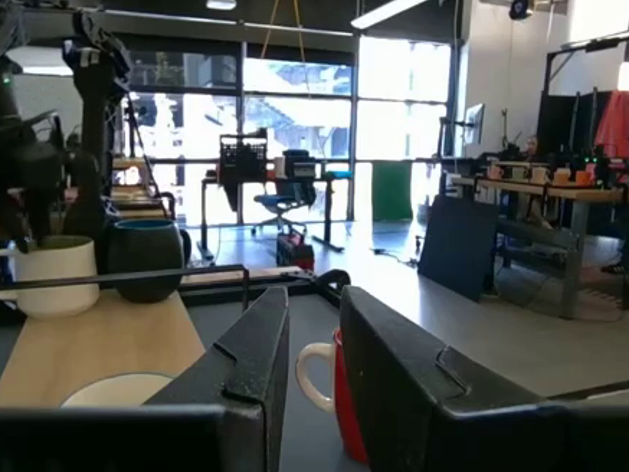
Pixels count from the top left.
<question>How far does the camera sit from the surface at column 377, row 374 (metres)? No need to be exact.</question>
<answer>0.08 m.</answer>
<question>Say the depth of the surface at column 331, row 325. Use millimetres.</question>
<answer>691 mm.</answer>
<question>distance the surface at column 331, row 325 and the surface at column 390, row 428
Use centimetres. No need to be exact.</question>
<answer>62 cm.</answer>
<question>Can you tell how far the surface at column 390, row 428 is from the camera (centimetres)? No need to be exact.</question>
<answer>8 cm.</answer>
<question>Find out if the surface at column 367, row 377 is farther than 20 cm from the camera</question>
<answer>No.</answer>
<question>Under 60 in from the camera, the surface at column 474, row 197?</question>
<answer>No.</answer>
